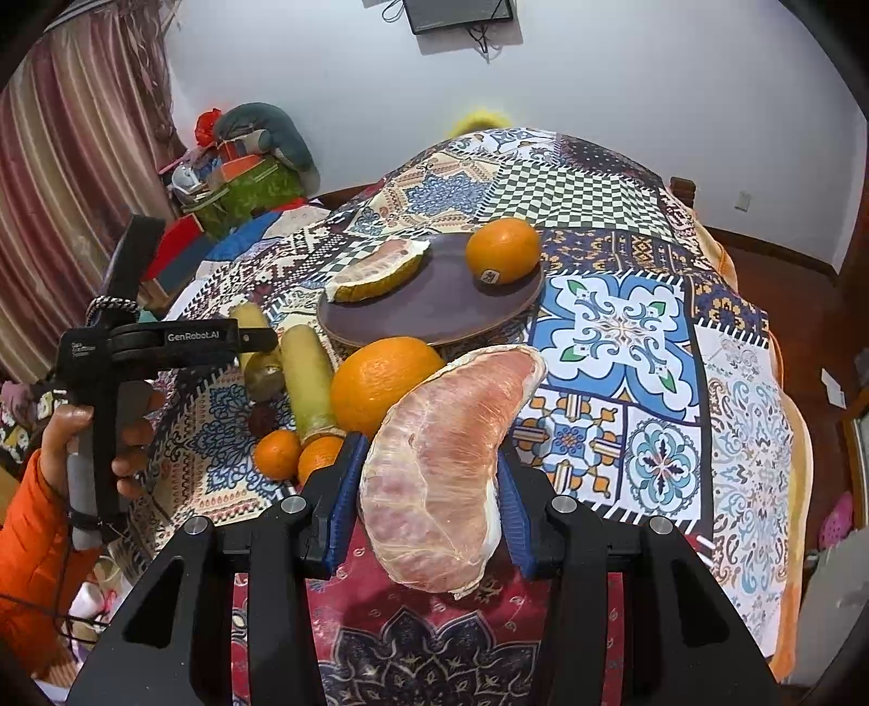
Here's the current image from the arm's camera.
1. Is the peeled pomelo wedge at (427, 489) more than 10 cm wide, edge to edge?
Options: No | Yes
No
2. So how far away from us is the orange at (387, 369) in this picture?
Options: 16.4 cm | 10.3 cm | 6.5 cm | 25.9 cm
16.4 cm
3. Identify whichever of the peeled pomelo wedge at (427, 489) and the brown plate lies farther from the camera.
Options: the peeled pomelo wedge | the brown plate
the brown plate
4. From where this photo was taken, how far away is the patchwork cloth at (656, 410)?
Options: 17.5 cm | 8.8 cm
17.5 cm
